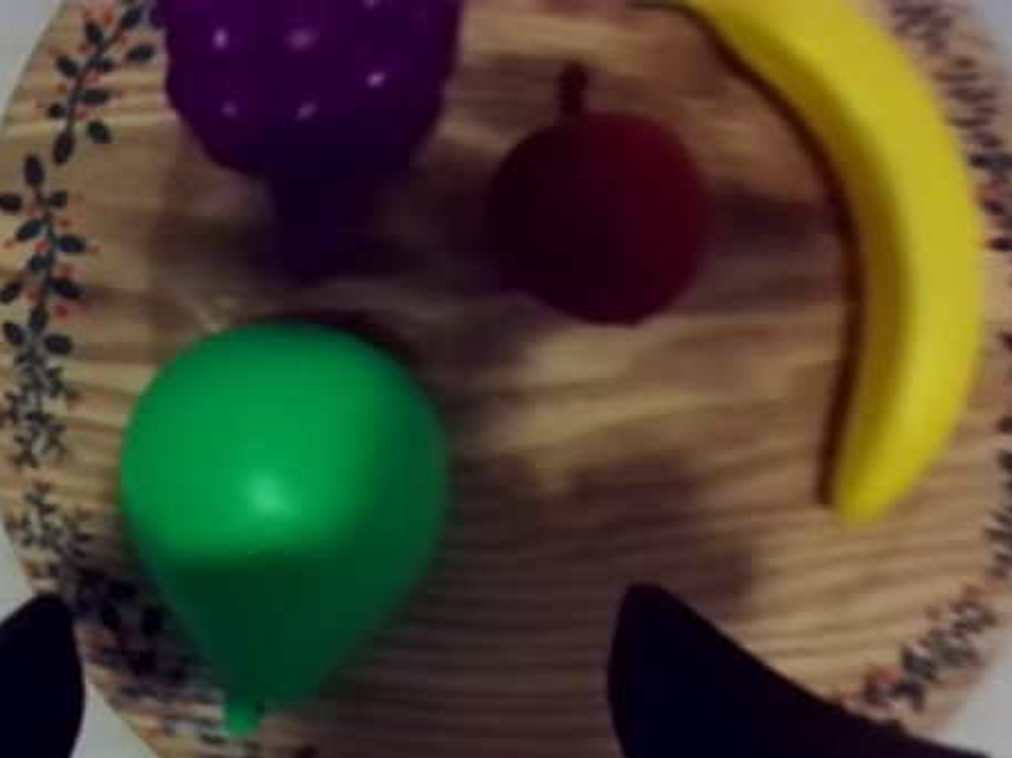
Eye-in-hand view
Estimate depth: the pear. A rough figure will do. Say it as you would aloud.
one hundred forty-five millimetres

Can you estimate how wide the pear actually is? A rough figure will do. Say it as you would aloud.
sixty-one millimetres

